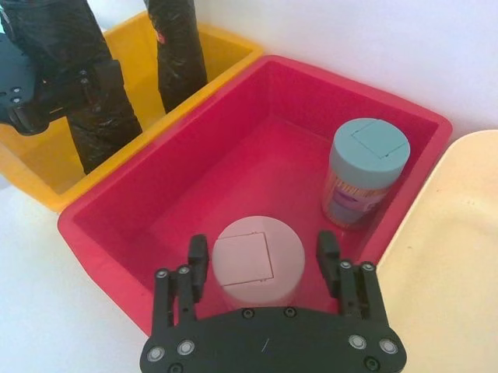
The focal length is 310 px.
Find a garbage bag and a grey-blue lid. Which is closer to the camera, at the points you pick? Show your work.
Garbage bag: at (180, 58), depth: about 28.8 cm
Grey-blue lid: at (370, 151), depth: about 19.6 cm
Comparison: 19.6 < 28.8
Closer: grey-blue lid
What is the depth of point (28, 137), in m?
0.312
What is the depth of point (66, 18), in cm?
18.8
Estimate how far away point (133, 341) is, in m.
0.219
